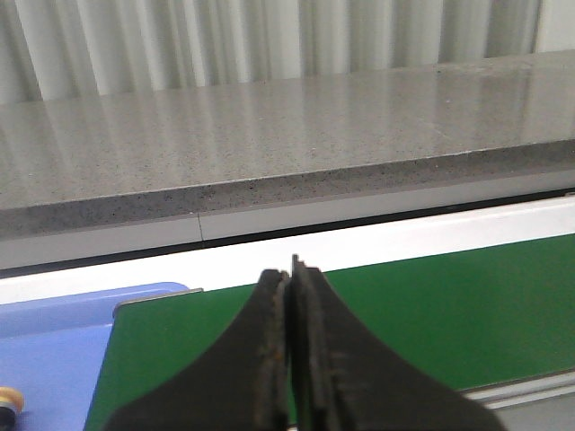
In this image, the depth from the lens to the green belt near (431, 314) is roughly 36 cm.
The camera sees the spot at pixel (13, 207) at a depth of 53 cm.
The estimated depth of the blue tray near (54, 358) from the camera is 44 cm.
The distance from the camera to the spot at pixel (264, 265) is 56 cm.
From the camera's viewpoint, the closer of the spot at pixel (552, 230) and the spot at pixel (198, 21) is the spot at pixel (552, 230).
